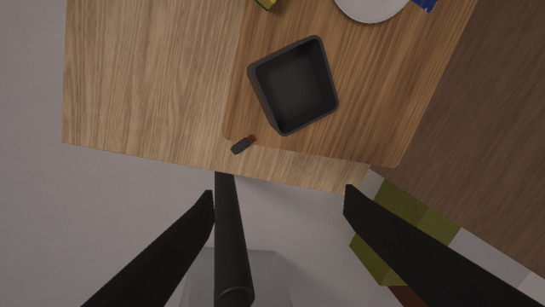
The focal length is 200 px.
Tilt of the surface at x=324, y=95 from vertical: 1 degree
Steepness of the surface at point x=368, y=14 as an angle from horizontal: 21 degrees
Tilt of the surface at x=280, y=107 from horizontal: 0 degrees
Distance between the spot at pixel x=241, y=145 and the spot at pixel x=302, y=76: 15 cm
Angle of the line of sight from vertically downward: 26 degrees
